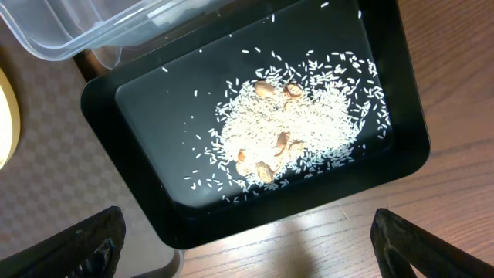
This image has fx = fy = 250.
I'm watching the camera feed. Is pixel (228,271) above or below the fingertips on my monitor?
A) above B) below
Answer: B)
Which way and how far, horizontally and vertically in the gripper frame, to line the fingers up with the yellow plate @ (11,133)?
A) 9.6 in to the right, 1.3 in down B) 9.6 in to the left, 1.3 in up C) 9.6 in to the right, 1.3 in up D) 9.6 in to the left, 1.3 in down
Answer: D)
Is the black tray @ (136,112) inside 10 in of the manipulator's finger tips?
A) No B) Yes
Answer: B)
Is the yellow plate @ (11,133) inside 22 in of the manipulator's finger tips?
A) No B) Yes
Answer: B)
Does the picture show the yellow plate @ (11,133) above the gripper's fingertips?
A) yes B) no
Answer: A)
